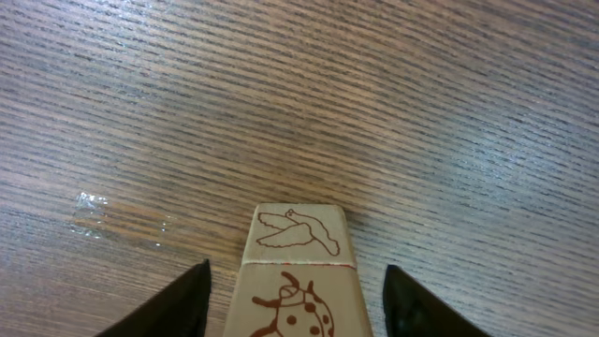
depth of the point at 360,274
~4.6 inches.
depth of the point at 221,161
~3.9 inches.
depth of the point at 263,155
~3.8 inches.
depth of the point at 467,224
~4.2 inches.
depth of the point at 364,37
~3.3 inches.
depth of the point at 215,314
~4.9 inches.
